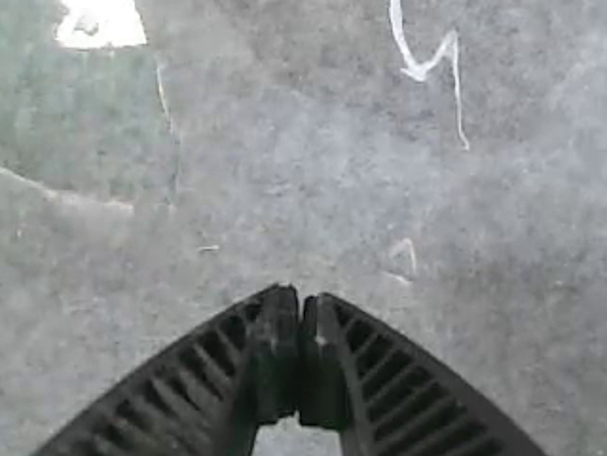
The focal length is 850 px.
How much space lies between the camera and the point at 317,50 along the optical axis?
192 mm

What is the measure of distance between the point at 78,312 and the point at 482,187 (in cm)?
9.0

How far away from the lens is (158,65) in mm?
199

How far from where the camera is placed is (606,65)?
0.177 m

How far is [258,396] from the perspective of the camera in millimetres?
119

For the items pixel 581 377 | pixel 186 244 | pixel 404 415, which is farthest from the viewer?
pixel 186 244

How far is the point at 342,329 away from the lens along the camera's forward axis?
0.124 meters

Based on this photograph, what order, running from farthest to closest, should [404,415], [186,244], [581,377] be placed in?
[186,244] > [581,377] > [404,415]

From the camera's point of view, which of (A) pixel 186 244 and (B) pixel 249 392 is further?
(A) pixel 186 244

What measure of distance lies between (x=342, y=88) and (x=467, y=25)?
0.031 m

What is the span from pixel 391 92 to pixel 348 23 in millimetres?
20

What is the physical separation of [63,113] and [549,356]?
12.0 centimetres

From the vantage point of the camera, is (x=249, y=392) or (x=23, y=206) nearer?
(x=249, y=392)

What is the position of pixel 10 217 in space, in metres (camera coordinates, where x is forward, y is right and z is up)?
(0.196, -0.065, 0.003)

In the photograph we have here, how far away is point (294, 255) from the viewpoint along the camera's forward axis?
0.594 feet

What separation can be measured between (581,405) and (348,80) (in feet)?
0.274

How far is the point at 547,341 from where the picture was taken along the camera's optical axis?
16.6 centimetres

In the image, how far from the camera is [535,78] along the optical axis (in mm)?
180

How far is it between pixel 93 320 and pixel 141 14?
0.236 ft

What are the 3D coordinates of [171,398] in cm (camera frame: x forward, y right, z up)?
(10.6, -1.6, -2.0)

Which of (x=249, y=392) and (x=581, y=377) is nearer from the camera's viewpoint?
(x=249, y=392)

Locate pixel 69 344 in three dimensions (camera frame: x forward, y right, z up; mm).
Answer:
(186, -49, -24)

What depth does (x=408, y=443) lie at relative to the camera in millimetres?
98
